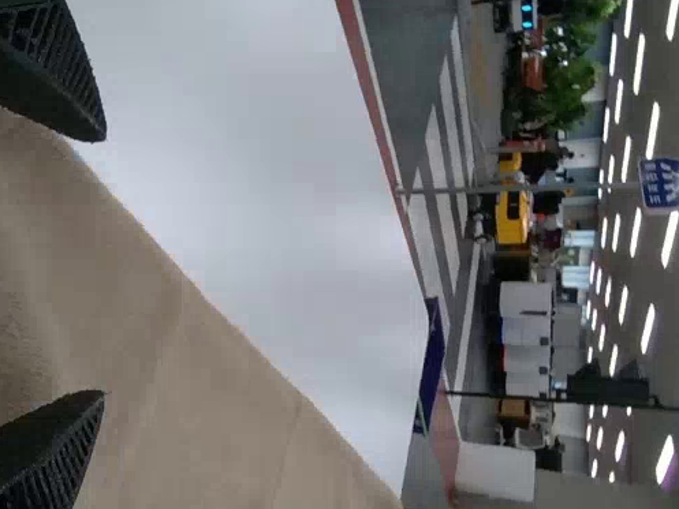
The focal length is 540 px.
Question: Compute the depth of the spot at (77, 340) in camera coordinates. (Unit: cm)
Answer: approximately 25.7 cm

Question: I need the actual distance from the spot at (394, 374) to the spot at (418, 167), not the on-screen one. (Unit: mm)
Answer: approximately 3890 mm

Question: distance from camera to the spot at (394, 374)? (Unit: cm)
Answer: approximately 84.2 cm

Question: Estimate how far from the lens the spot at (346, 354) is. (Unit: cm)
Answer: approximately 64.3 cm

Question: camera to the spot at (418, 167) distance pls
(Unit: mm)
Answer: approximately 4576 mm

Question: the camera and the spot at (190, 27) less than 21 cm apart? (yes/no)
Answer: no

